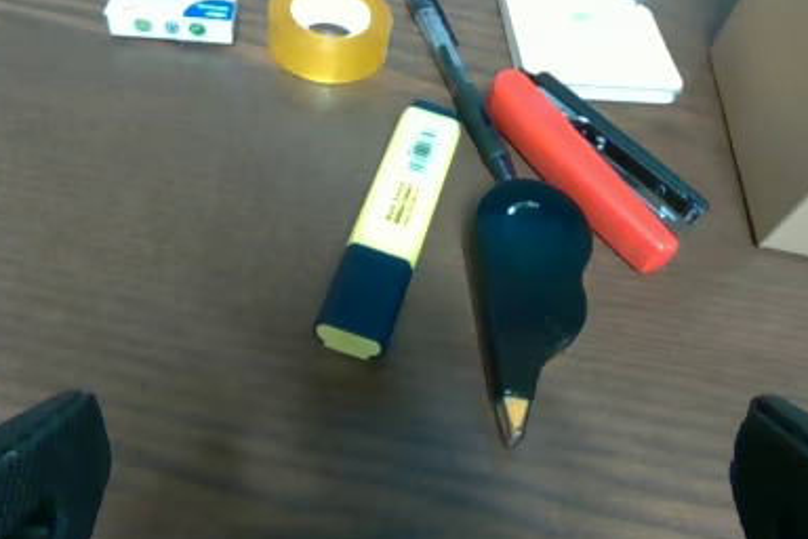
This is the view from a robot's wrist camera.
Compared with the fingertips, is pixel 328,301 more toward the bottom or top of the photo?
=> top
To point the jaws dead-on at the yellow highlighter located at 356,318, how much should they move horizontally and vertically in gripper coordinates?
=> 1.8cm left and 5.9cm down
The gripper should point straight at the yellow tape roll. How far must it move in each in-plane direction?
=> 3.9cm left and 0.7cm up
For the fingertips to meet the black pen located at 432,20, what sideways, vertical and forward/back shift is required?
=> 0.8cm right, 0.1cm up and 26.1cm forward
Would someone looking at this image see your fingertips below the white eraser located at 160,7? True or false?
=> true
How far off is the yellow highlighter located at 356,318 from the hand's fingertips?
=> 12.3cm
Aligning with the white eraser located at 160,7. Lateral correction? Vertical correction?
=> 10.9cm left and 1.4cm up
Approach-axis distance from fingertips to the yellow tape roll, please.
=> 24.5cm
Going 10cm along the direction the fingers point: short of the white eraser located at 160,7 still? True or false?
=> true
